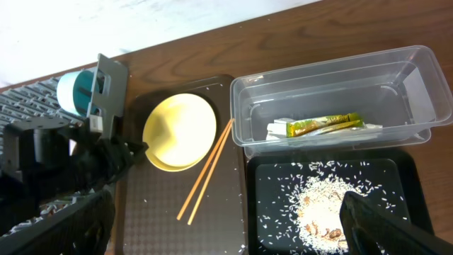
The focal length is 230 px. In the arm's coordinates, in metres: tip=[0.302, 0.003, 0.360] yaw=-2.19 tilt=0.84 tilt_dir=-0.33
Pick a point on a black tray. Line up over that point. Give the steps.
Black tray: pixel (398, 180)
Spot straight below the gripper: (286, 214)
Error right in the picture ≈ 0.188 m
Error up in the picture ≈ 0.053 m
Picture right, in the arm's axes = (cos(yaw), sin(yaw)) = (cos(-2.19), sin(-2.19)) = (-0.580, -0.814)
Picture up, in the arm's axes = (-sin(yaw), cos(yaw)) = (0.814, -0.580)
Move = error right × picture right + error up × picture up = 0.188 × (-0.580, -0.814) + 0.053 × (0.814, -0.580) = (-0.066, -0.184) m
Goal = tip + move = (0.302, 0.003) + (-0.066, -0.184) = (0.236, -0.181) m
Length of the move = √((-0.066)² + (-0.184)²) = 0.195 m
Lined up already (within 0.02 m)? 0.195 ≥ 0.02, so no
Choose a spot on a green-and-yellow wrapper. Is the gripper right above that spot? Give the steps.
Green-and-yellow wrapper: pixel (299, 127)
Spot straight below the gripper: (286, 214)
Error right in the picture ≈ 0.040 m
Error up in the picture ≈ 0.151 m
Picture right, in the arm's axes = (cos(yaw), sin(yaw)) = (cos(-2.19), sin(-2.19)) = (-0.580, -0.814)
Picture up, in the arm's axes = (-sin(yaw), cos(yaw)) = (0.814, -0.580)
Move = error right × picture right + error up × picture up = 0.040 × (-0.580, -0.814) + 0.151 × (0.814, -0.580) = (0.100, -0.120) m
Goal = tip + move = (0.302, 0.003) + (0.100, -0.120) = (0.402, -0.117) m
Length of the move = √(0.100² + (-0.120)²) = 0.156 m
Lined up (within 0.02 m)? 0.156 ≥ 0.02, so no
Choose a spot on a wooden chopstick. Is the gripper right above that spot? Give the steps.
Wooden chopstick: pixel (224, 134)
Spot straight below the gripper: (286, 214)
Error right in the picture ≈ -0.119 m
Error up in the picture ≈ 0.164 m
Picture right, in the arm's axes = (cos(yaw), sin(yaw)) = (cos(-2.19), sin(-2.19)) = (-0.580, -0.814)
Picture up, in the arm's axes = (-sin(yaw), cos(yaw)) = (0.814, -0.580)
Move = error right × picture right + error up × picture up = -0.119 × (-0.580, -0.814) + 0.164 × (0.814, -0.580) = (0.203, 0.002) m
Goal = tip + move = (0.302, 0.003) + (0.203, 0.002) = (0.505, 0.005) m
Length of the move = √(0.203² + 0.002²) = 0.203 m
Lined up (within 0.02 m)? 0.203 ≥ 0.02, so no
